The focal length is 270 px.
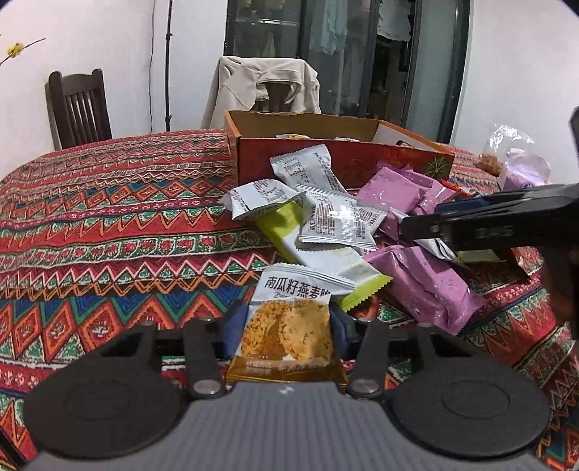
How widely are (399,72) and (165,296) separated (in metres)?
3.872

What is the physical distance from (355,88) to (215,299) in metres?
2.578

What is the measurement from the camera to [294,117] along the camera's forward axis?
1.548 ft

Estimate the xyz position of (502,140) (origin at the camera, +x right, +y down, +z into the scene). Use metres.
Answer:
(0.627, -0.293, 0.558)

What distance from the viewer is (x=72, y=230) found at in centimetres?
22.0

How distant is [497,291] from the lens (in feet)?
0.648

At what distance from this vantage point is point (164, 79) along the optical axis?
1.353m

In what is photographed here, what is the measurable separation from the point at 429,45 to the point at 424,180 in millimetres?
2580

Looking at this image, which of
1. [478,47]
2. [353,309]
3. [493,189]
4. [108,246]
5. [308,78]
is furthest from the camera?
[478,47]

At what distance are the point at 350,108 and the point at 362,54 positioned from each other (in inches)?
22.62

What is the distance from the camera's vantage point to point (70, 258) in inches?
7.32

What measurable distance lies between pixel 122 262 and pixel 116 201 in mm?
127

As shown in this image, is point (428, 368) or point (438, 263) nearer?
point (428, 368)

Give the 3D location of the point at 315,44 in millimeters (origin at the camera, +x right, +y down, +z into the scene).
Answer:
(256, -1799, 1992)

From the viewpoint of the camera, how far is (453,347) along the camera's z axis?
73mm

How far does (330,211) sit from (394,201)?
98 mm

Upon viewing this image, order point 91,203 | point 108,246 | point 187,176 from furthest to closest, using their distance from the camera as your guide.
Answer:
point 187,176 > point 91,203 > point 108,246

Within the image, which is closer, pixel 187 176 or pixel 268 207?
pixel 268 207

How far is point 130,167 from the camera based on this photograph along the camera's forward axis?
37.3 centimetres

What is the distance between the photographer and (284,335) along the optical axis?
12.9 cm

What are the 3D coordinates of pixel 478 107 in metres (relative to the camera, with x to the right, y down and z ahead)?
(2.003, -1.407, 2.048)

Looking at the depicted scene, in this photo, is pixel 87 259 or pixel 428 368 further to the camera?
pixel 87 259

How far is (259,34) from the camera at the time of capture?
1.677m
